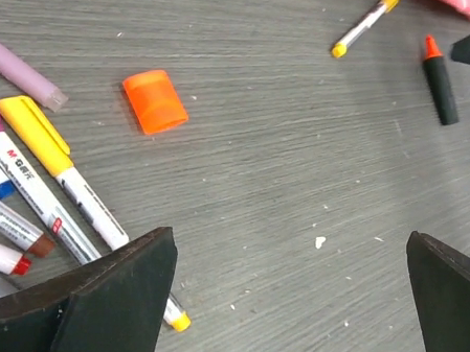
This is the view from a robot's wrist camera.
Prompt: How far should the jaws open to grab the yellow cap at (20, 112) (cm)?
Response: 1.4 cm

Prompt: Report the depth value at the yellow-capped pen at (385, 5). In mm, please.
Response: It's 397 mm away.

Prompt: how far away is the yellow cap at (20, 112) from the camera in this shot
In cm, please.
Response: Maybe 18.5 cm.

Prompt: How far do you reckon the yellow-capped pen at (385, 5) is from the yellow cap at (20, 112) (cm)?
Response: My estimate is 33.4 cm.

